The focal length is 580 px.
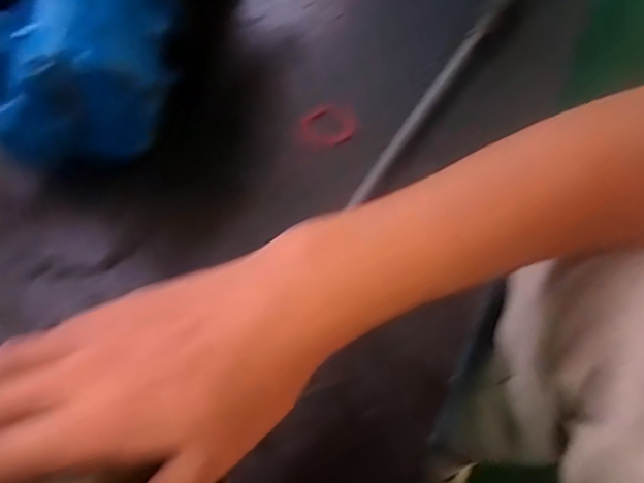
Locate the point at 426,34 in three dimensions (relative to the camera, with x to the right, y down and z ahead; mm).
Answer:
(132, -260, 723)

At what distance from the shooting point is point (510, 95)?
532 mm

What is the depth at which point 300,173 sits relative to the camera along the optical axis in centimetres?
49.9

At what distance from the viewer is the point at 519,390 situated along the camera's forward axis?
0.372 meters

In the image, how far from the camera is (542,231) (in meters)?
0.279

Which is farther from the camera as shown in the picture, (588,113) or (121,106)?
(121,106)

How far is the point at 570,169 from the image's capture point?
0.275 m

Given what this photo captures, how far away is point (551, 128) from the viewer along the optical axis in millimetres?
276

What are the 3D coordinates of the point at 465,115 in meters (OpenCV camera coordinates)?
(0.129, -0.113, 0.516)

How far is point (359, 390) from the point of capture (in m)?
0.367

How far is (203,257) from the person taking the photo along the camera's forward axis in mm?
462

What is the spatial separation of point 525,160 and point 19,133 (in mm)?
361

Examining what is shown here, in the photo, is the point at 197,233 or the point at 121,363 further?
the point at 197,233

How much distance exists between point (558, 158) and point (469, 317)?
0.140m

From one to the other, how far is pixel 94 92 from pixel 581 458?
0.397 metres

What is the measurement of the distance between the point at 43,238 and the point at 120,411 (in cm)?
25.7

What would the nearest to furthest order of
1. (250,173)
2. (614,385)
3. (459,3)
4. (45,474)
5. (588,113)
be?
(45,474)
(588,113)
(614,385)
(250,173)
(459,3)

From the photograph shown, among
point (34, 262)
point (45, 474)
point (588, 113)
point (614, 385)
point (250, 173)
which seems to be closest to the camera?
point (45, 474)

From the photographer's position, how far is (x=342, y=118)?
20.10 inches

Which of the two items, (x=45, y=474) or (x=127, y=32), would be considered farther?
(x=127, y=32)

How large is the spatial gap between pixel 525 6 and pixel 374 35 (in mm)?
220

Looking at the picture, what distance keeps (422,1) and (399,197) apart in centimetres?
52.5

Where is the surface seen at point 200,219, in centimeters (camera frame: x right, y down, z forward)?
(-9.9, -1.8, 47.1)
